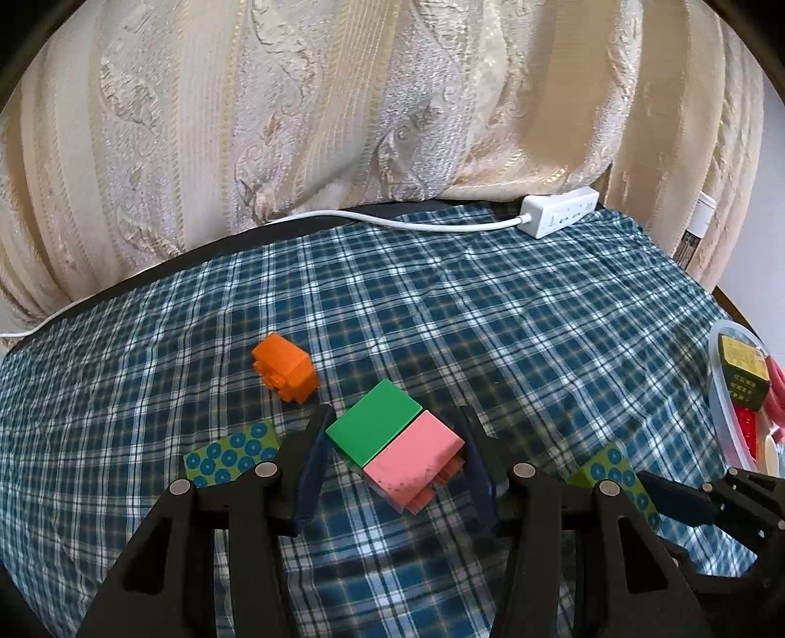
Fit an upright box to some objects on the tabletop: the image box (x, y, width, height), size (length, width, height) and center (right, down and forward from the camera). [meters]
orange block: [252, 333, 66, 70], [0.034, 0.025, 0.030], [-0.063, 0.033, 0.168] m

